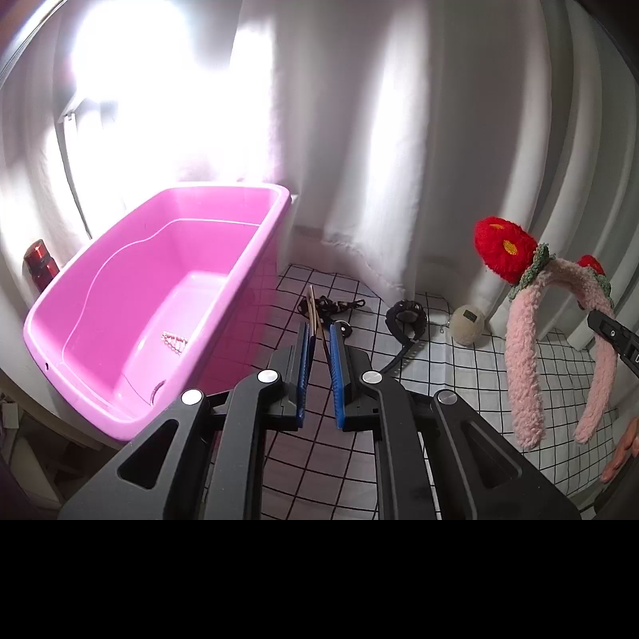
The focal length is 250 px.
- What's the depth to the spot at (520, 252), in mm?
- 131 mm from the camera.
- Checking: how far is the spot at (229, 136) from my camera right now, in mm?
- Close to 314 mm.
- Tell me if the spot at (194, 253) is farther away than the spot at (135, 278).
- yep
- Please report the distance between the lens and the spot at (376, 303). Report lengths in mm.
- The spot at (376, 303) sits about 428 mm away.
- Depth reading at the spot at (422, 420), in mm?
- The depth is 61 mm.
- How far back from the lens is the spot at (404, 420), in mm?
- I'd estimate 55 mm.
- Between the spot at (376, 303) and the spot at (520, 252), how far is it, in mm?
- roughly 309 mm
